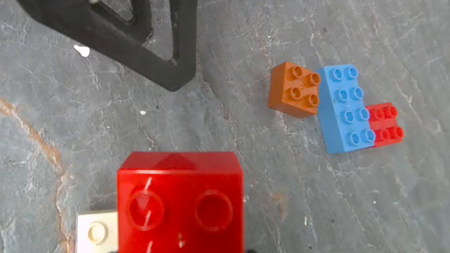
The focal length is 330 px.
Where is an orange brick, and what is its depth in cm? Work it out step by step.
Location: (294, 83)
Edge pixels: (270, 87), (318, 92)
Apparent span = sqrt((318 - 270)^2 + (92 - 87)^2) = 48 px
Real span: about 3.7 cm
Depth = focal length * real span / apparent span = 330 * 3.7 / 48 = 25.4 cm
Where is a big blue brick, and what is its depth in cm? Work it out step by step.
Location: (344, 114)
Edge pixels: (317, 114), (363, 102)
Apparent span = sqrt((363 - 317)^2 + (114 - 102)^2) = 48 px
Real span: about 3.8 cm
Depth = focal length * real span / apparent span = 330 * 3.8 / 48 = 26.1 cm
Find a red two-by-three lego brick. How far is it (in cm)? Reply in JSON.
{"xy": [180, 192], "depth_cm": 8.1}
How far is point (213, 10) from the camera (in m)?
0.27
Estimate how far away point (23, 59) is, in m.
0.21
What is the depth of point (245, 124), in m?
0.25
